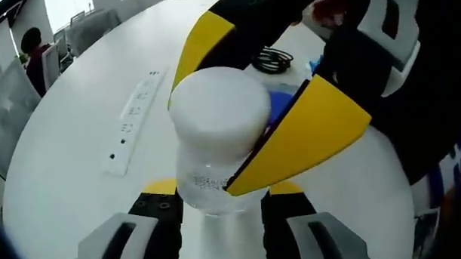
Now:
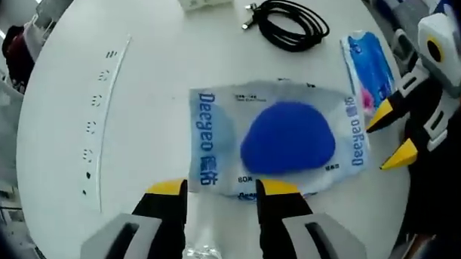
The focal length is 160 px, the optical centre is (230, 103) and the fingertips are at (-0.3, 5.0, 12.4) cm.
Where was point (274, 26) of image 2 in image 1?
[261, 61]
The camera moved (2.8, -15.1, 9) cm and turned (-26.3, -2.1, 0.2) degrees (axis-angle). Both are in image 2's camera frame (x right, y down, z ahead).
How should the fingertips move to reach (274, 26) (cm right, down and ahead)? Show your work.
Same point in image 1: (261, 61)
Lens distortion: too large to triangulate
Estimated depth ≈ 20.3 cm
Right of the camera ≈ 6.2 cm
Down from the camera ≈ -11.0 cm
From the fingertips = (right, down, depth) - fingertips = (6.2, -11.0, 20.3) - (-0.3, 5.0, 12.4) = (6.5, -16.0, 7.9) cm
Is that point where the fingertips would close? no
